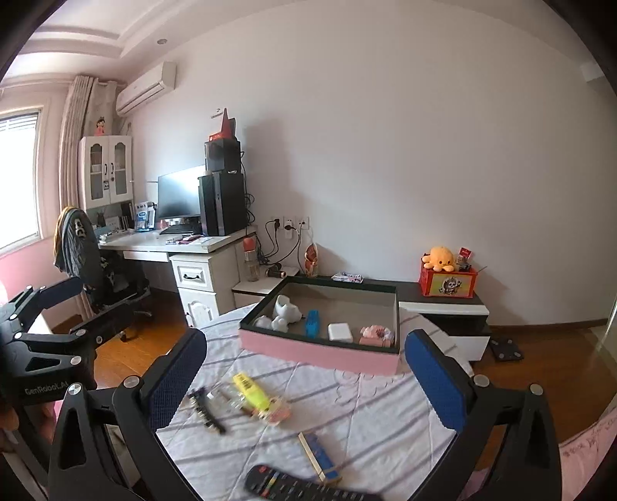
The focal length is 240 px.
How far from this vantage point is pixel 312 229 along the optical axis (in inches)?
59.02

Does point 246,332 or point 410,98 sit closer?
point 246,332

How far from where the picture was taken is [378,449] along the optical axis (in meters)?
0.211

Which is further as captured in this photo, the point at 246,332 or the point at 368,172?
the point at 368,172

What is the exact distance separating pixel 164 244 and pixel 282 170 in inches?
34.12

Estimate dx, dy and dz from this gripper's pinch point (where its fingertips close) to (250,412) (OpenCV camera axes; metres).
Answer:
(-0.073, 0.163, 0.141)

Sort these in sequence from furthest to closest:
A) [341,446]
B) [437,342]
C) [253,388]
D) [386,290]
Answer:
[386,290], [437,342], [253,388], [341,446]

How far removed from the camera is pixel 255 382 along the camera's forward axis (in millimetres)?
338

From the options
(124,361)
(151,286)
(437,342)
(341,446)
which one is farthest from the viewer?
(151,286)

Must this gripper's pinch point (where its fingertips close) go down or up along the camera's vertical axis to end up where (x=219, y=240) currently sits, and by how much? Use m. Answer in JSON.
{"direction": "up", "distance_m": 0.163}

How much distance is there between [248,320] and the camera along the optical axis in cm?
43.3

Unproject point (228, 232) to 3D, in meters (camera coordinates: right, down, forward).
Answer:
(-0.441, -0.185, 1.344)

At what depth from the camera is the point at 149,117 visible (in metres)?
1.593

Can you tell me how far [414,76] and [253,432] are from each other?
174.9 centimetres

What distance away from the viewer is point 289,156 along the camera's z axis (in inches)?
54.91

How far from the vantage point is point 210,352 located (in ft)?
1.322

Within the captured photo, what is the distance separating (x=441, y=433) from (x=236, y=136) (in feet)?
5.841

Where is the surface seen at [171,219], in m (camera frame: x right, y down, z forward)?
(-1.117, -0.376, 1.761)

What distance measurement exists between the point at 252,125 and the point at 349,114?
0.653 metres

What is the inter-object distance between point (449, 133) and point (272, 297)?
138.8 cm

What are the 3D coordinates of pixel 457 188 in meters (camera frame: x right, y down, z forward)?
(0.920, -0.454, 1.163)

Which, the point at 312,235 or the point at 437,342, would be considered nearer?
the point at 437,342

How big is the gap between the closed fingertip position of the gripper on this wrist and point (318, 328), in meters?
0.350

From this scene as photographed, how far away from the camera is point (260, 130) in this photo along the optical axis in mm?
1388

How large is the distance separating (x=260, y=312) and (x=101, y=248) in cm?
192.0

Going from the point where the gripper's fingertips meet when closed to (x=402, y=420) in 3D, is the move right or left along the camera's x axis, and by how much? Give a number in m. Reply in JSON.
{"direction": "right", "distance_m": 0.130}

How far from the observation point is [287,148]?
4.543ft
